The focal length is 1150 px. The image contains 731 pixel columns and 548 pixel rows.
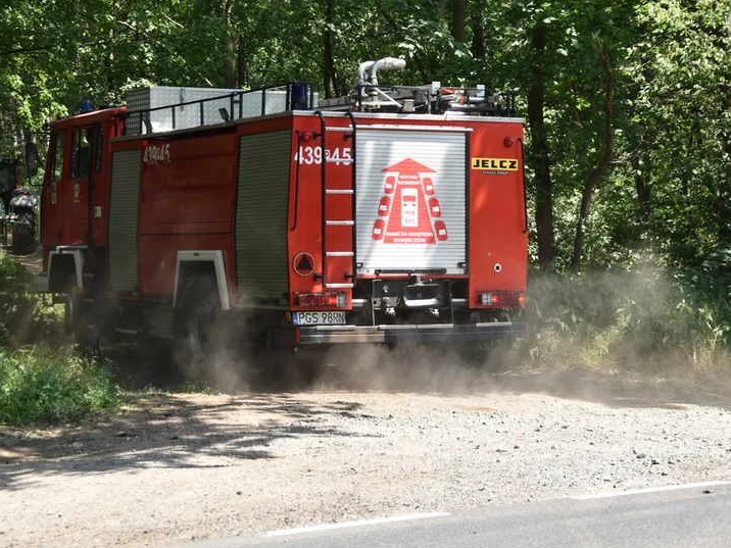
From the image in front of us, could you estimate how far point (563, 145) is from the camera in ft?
60.0

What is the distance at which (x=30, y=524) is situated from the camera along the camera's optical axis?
21.9 feet

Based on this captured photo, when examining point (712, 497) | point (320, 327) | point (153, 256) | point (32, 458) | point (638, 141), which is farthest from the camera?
point (638, 141)

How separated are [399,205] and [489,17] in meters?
9.06

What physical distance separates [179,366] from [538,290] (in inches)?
194

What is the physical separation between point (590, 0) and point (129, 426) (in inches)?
462

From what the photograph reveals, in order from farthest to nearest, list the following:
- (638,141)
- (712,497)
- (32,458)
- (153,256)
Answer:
(638,141) → (153,256) → (32,458) → (712,497)

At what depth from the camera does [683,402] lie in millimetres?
11918

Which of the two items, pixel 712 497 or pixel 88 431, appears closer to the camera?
pixel 712 497

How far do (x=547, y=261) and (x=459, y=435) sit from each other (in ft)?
32.1

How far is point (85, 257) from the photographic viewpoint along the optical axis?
1549cm

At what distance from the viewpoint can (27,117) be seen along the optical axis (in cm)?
2429

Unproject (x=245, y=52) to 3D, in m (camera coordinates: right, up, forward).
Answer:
(-2.70, 4.99, 25.66)

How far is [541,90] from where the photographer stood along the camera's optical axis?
18603mm

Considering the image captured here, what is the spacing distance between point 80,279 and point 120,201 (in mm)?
1472

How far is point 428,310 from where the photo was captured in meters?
12.6

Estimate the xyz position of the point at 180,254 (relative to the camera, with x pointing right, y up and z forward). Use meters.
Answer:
(-2.18, 0.23, 13.44)

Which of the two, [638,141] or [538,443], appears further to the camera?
[638,141]

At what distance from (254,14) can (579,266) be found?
30.5ft

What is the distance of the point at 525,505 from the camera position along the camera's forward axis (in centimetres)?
713

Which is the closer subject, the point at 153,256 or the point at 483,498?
the point at 483,498

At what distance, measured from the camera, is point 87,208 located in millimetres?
15508

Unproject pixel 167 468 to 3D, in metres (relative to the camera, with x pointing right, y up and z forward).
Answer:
(-1.43, -1.41, 8.28)
